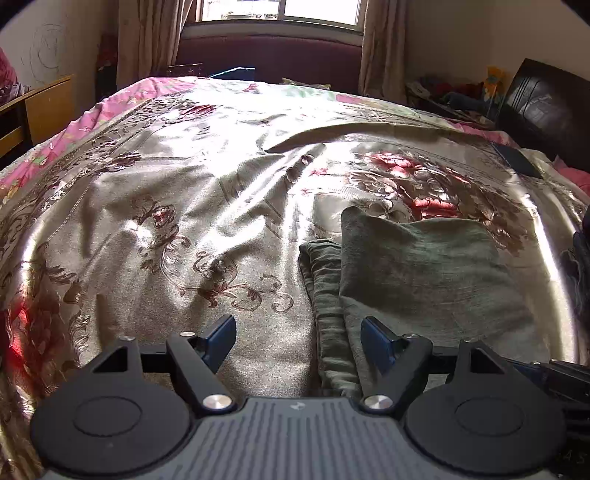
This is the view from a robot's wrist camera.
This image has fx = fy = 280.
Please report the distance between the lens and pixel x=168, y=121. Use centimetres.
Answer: Approximately 50.1 cm
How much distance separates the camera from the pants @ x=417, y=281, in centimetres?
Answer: Approximately 21.3 cm
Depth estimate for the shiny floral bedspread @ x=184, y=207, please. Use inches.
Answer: Approximately 10.6 in
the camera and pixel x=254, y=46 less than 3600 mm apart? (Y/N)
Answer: Y
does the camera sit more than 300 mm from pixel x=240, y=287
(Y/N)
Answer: N
